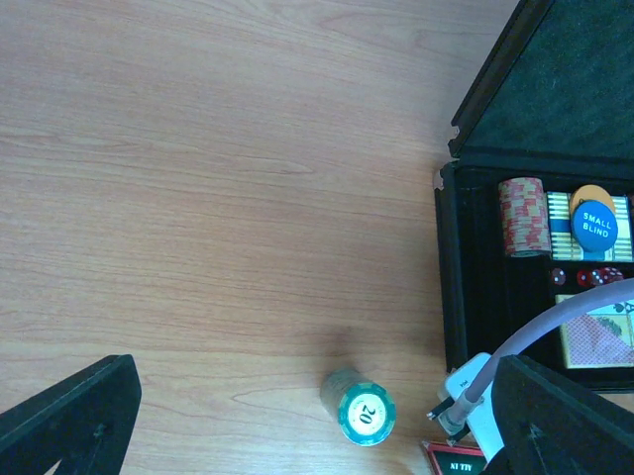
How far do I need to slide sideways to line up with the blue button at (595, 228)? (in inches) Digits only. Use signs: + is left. -10.3
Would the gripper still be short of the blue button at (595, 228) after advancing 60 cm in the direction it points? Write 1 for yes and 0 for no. 0
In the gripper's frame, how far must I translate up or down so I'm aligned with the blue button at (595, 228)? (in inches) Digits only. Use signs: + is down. 2.7
